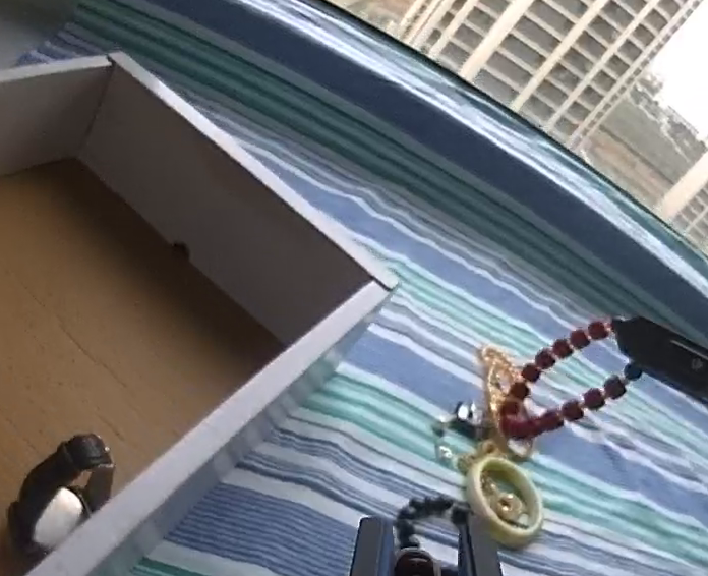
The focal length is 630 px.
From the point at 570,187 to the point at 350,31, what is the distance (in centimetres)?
36.8

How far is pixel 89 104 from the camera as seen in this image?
0.481m

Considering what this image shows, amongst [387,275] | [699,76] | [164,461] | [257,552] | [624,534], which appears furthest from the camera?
[699,76]

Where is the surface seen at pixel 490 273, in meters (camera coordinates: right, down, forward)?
(0.168, -0.020, 0.765)

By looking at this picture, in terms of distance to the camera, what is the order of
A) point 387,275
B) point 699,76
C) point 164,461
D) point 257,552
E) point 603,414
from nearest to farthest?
point 164,461
point 257,552
point 387,275
point 603,414
point 699,76

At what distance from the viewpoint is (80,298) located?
1.341 feet

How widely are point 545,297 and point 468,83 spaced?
0.336 m

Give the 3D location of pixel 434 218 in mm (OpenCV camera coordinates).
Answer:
(101, -89, 793)

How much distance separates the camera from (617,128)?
0.936m

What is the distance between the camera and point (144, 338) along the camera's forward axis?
41.5 cm

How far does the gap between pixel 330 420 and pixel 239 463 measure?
3.41 inches

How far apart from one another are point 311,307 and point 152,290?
120 millimetres

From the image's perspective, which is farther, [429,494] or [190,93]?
[190,93]

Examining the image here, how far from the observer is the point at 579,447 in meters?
0.594

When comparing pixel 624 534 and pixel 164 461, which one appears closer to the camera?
pixel 164 461

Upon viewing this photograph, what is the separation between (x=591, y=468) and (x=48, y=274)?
20.56 inches

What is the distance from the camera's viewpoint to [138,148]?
0.485m

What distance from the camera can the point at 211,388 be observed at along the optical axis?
415mm

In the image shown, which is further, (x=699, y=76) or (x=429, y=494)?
(x=699, y=76)

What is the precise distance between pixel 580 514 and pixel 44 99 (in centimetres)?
57.6

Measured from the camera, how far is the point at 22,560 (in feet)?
0.868

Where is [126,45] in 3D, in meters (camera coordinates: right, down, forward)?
(-0.281, -0.303, 0.697)

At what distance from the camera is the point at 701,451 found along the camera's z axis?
0.741 metres
